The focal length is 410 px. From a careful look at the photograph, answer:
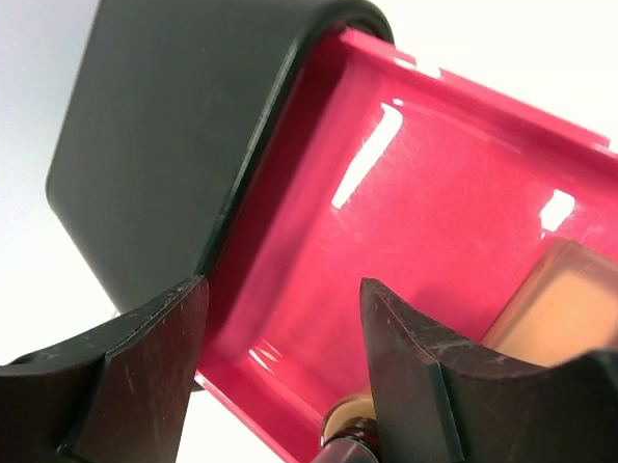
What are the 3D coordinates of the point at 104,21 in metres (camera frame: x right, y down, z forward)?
(-0.124, -0.128, 0.244)

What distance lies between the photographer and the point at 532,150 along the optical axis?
0.506ft

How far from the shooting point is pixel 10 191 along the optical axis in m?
0.370

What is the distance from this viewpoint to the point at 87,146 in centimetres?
24.5

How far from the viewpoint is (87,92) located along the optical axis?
0.249 m

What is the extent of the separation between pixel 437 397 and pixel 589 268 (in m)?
0.098

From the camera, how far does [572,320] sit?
0.437 ft

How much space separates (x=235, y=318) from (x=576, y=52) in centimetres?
19.4

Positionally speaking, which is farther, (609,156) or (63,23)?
(63,23)

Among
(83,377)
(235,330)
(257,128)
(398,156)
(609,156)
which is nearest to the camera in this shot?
(83,377)

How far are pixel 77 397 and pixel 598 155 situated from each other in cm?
15.2

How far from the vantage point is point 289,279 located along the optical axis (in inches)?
8.14

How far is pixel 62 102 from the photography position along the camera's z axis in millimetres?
349

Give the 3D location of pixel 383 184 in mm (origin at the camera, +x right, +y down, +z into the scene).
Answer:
(34, -21, 186)

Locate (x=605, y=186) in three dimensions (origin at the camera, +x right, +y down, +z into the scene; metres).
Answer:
(0.103, -0.016, 0.144)

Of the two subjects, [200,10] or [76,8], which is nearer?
[200,10]

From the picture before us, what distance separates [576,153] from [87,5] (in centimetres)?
35.2

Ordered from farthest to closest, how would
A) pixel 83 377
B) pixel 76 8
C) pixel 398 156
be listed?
pixel 76 8
pixel 398 156
pixel 83 377

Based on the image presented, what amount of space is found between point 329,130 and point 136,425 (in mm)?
150

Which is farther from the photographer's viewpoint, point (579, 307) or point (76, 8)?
point (76, 8)

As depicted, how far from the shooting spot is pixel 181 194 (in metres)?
0.182

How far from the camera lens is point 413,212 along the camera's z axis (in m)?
0.181

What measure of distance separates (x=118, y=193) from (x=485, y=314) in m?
0.190
